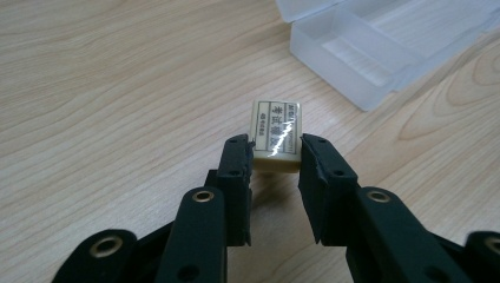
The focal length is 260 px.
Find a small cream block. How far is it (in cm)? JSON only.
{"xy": [276, 114], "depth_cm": 10.6}
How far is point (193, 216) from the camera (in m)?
0.06
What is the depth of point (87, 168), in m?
0.13
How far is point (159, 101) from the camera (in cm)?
15.2
